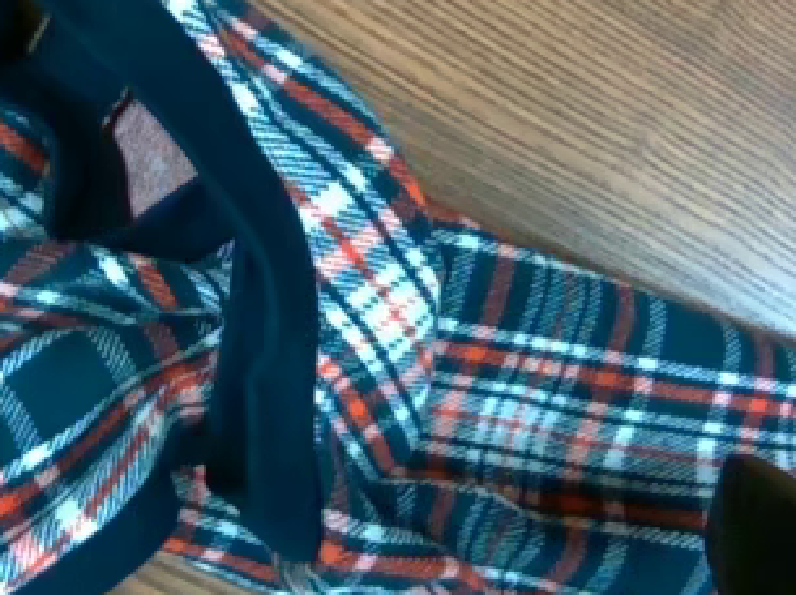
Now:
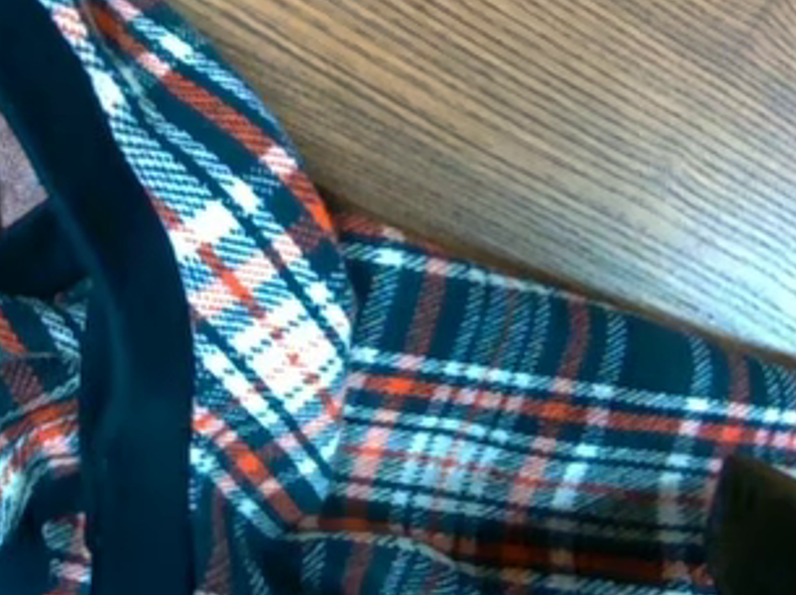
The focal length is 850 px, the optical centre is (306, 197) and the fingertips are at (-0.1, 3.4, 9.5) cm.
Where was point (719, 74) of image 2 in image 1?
[685, 58]
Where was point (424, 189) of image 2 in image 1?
[431, 156]
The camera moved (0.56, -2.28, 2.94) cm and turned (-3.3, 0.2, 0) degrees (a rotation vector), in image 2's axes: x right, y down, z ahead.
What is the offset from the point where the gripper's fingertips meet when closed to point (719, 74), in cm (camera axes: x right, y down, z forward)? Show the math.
Match in image 1: (685, 58)
Lens distortion: small
With the camera's turn undone = (685, 58) rotated by (3.3, -0.2, 0) degrees = (686, 7)
Shift in y = 7 - 74 = -67 px
Pixels from centre = 7 - 197 = -190 px
Depth = (focal length * move down - pixels from centre * move ahead) / shift = (850 * (-2.28) - (-190) * 2.94) / (-67) = (-1938 - (-558.6)) / (-67) = -1379.4 / (-67) = 20.6 cm
Right of the camera = (x - centre x) * depth / focal length = (719 - 306) * 20.6 / 850 = 10.0 cm
Down from the camera = (y - centre y) * depth / focal length = (74 - 197) * 20.6 / 850 = -3.0 cm
Offset = (right, down, depth) - fingertips = (10.0, -3.0, 20.6) - (-0.1, 3.4, 9.5) = (10.1, -6.4, 11.1) cm
If I closed now, would that point be between the fingertips? no
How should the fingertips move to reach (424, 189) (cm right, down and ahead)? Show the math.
Match in image 1: (431, 156)
Lens distortion: small
With the camera's turn undone = (431, 156) rotated by (3.3, -0.2, 0) degrees = (429, 107)
Shift in y = 107 - 189 = -82 px
Pixels from centre = 107 - 197 = -90 px
Depth = (focal length * move down - pixels from centre * move ahead) / shift = (850 * (-2.28) - (-90) * 2.94) / (-82) = (-1938 - (-264.6)) / (-82) = -1673.4 / (-82) = 20.4 cm
Right of the camera = (x - centre x) * depth / focal length = (424 - 306) * 20.4 / 850 = 2.8 cm
Down from the camera = (y - centre y) * depth / focal length = (189 - 197) * 20.4 / 850 = -0.2 cm
Offset = (right, down, depth) - fingertips = (2.8, -0.2, 20.4) - (-0.1, 3.4, 9.5) = (2.9, -3.6, 10.9) cm
If I closed now, would that point be between the fingertips? no
